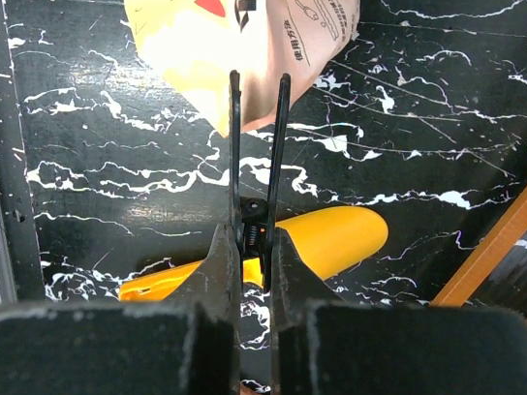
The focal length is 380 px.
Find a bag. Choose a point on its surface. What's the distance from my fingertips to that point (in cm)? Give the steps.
Where the fingertips would meet: pixel (258, 237), depth ≈ 14.9 cm
Bag: pixel (208, 16), depth ≈ 16.6 cm
Ahead = object depth - fingertip depth = 16.6 - 14.9 = 1.7 cm
Right of the fingertips ≈ -2.2 cm
Down from the fingertips ≈ -9.5 cm
Total distance = √(ahead² + right² + down²) = √(1.7² + (-2.2)² + (-9.5)²) = 9.9 cm
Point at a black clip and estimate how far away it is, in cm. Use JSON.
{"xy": [252, 215], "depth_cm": 12.7}
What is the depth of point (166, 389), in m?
0.038
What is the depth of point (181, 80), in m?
0.178
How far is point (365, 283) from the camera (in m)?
0.340
